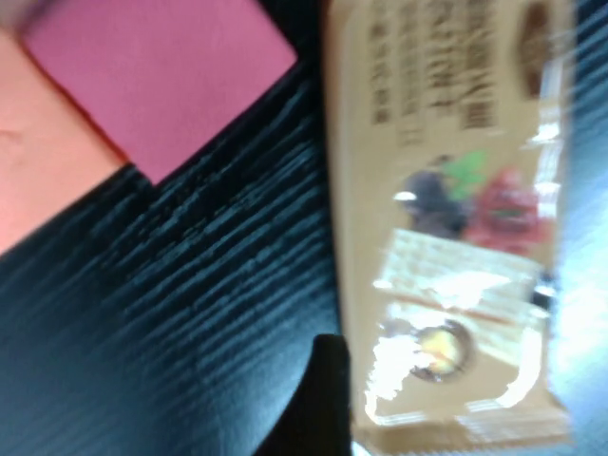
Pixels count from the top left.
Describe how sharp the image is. Blurry and out of focus.
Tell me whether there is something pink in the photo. Yes, there is.
Please report the distance between the lens and point (564, 353). I need it in inches. A rough figure will do. 7
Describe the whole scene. A tan, shiny package with dark printed text and a picture of red and dark purple fruit lies on a dark surface with a fine ridged texture. To its left, at the upper left, are a pink item and an orange one with straight edges. A black shape, probably part of the gripper, pokes in at the bottom.
In this photo, does the bar near (446, 238) lie less than 3 in from the point the shot was taken from? (Y/N) N.
Is point (355, 269) further back in the scene than point (47, 385)? (Y/N) N.
